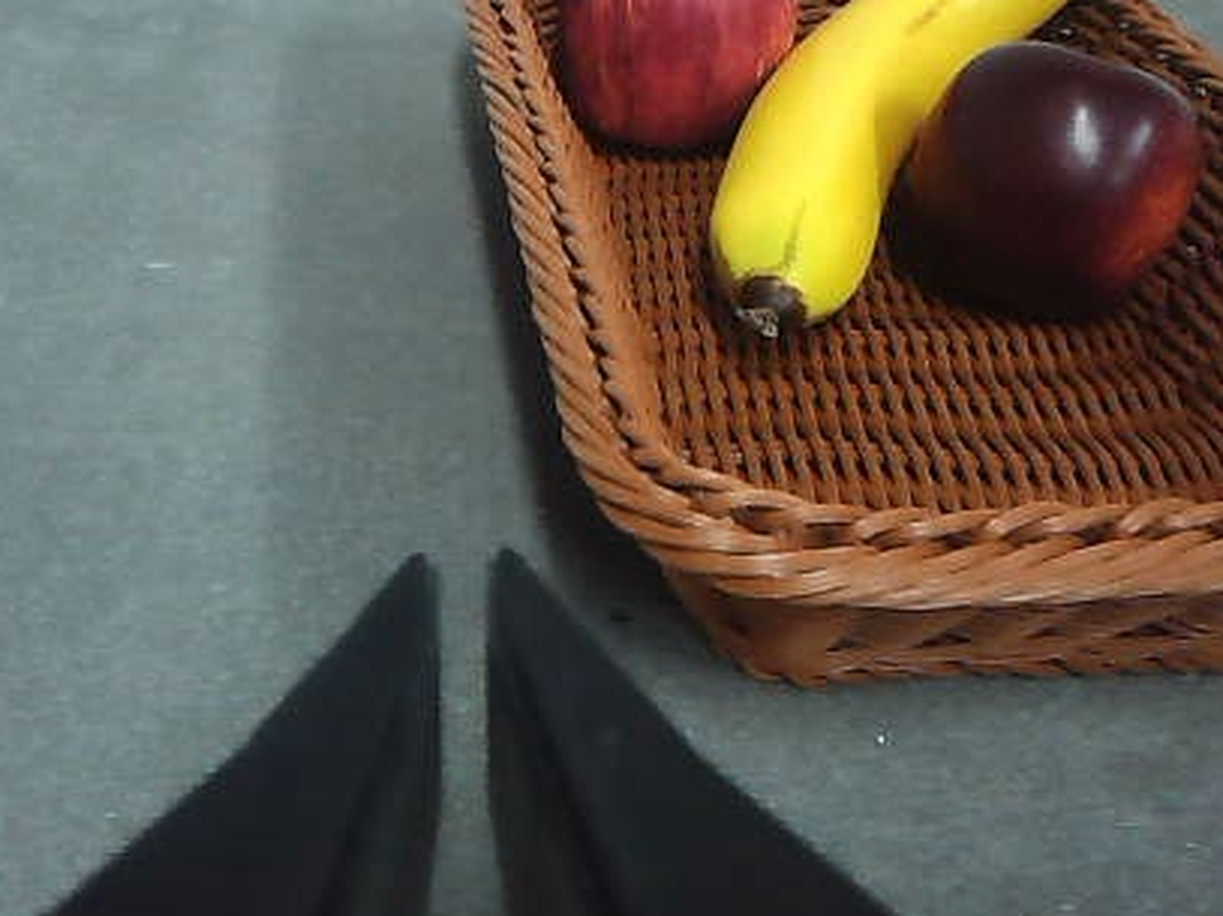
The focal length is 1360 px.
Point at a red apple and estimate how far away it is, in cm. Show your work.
Location: (677, 10)
Endpoints: (563, 19), (794, 19)
Size in the image = 794 − 563 = 231 px
Physical size ≈ 6.6 cm
Depth = focal length × physical size / size in the image = 1360 × 6.6 / 231 = 38.9 cm
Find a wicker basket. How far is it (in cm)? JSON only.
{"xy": [1107, 442], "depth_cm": 31.4}
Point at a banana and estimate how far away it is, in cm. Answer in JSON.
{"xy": [833, 121], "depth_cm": 35.3}
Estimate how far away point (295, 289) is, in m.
0.361
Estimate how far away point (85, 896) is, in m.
0.073
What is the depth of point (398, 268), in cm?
37.3
